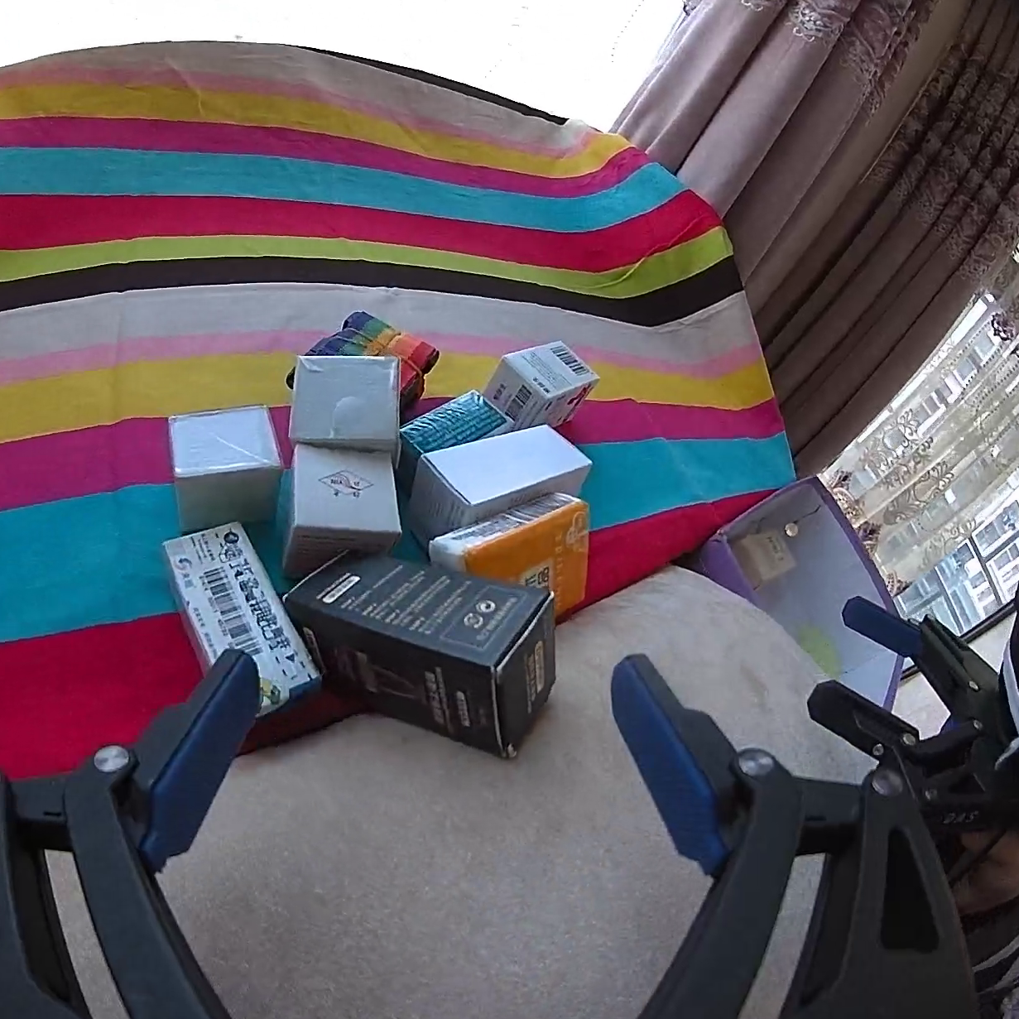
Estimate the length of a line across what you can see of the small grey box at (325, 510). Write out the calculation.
True size ≈ 4.1 cm
Endpoints: (286, 510), (397, 510)
Size in the image = 397 - 286 = 111 px
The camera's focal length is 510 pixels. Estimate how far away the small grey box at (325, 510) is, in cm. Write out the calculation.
Depth = focal length × true size / size in the image = 510 × 4.1 / 111 = 18.8 cm
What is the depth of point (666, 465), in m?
0.351
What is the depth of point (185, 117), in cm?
33.2
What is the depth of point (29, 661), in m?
0.140
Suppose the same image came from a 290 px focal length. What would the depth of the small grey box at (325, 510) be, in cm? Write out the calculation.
Depth = focal length × true size / size in the image = 290 × 4.1 / 111 = 10.7 cm
